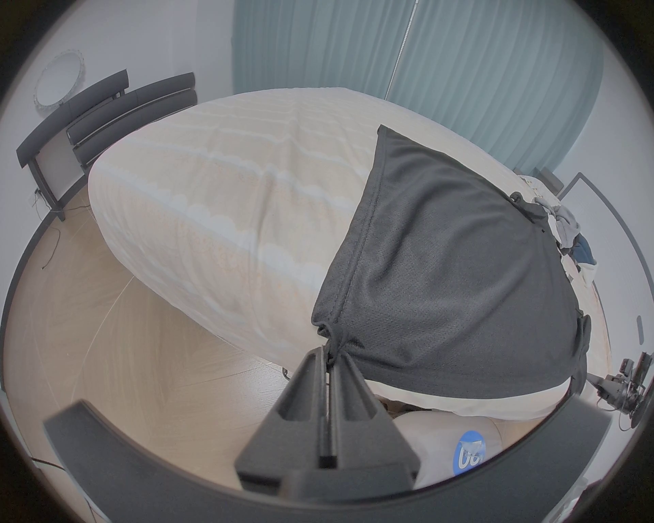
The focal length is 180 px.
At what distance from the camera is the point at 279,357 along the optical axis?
17.1 cm

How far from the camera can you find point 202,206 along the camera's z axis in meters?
0.127

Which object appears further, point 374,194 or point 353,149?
point 353,149

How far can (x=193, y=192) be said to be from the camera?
0.433 feet

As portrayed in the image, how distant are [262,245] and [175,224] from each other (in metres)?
0.085

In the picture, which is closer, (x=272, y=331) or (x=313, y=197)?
(x=272, y=331)

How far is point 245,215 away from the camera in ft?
0.421

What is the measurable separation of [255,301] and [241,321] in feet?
0.126

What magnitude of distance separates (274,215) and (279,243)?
1.04 inches

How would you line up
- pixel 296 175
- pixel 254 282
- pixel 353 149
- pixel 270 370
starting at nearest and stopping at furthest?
pixel 254 282 < pixel 296 175 < pixel 353 149 < pixel 270 370

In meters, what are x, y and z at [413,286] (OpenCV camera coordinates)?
(0.059, 0.017, 0.114)

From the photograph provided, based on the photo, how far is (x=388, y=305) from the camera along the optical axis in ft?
0.344

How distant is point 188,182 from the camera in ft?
0.450

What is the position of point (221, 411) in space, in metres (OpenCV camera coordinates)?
(-0.278, 0.395, 0.336)

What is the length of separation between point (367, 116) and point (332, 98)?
25.5 cm

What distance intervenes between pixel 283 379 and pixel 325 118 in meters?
0.644

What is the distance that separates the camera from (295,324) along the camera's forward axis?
4.57 inches

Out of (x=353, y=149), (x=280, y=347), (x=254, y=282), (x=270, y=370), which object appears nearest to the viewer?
(x=254, y=282)

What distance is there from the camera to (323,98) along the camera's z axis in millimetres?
482

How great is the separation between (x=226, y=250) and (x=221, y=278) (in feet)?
0.068

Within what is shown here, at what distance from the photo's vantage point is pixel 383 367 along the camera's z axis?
10.2 cm

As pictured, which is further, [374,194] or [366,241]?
[374,194]

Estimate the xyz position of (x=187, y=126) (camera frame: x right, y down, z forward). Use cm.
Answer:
(-25.5, -24.9, 22.0)
